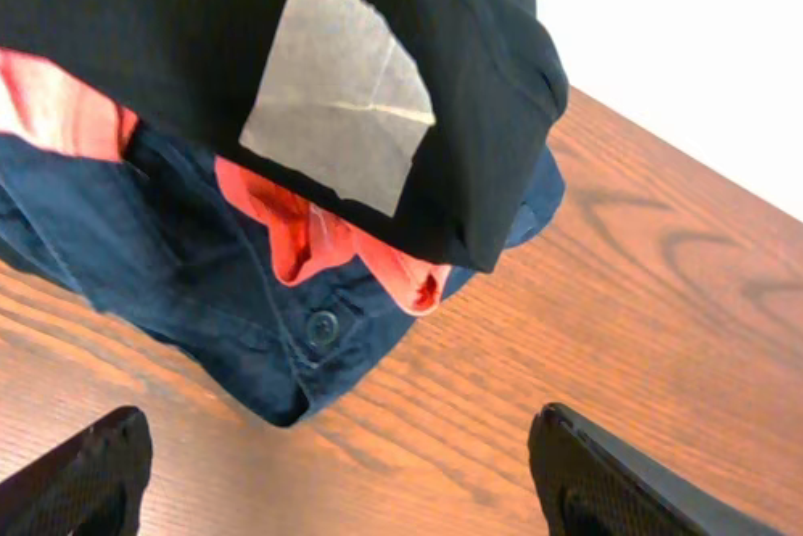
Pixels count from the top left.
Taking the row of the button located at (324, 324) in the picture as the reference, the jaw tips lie below it.
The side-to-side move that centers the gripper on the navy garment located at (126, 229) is 3.5 in left.
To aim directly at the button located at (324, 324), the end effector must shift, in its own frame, down.
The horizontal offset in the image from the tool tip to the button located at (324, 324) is 0.3 in left.
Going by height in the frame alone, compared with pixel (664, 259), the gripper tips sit lower.
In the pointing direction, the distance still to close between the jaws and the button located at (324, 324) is 4.9 in.
